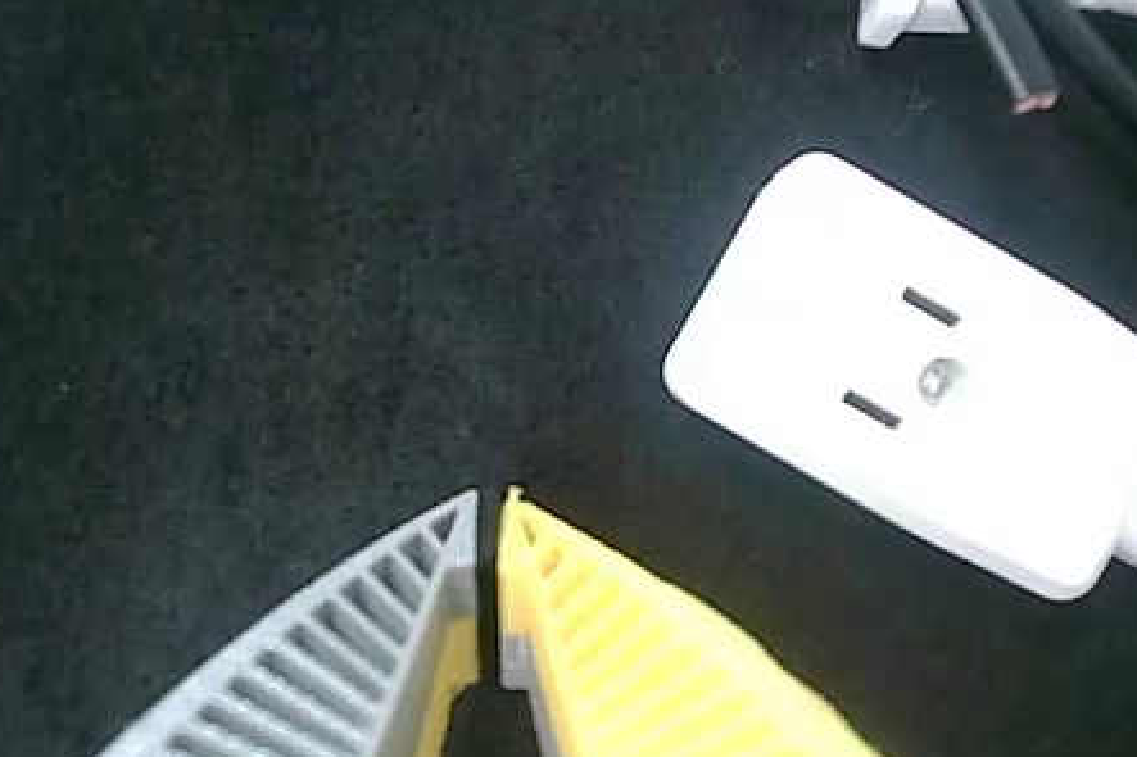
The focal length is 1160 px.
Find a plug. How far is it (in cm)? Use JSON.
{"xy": [871, 342], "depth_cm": 11.4}
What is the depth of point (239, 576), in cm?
12.9
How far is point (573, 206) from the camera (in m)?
0.130
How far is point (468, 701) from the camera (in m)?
0.127
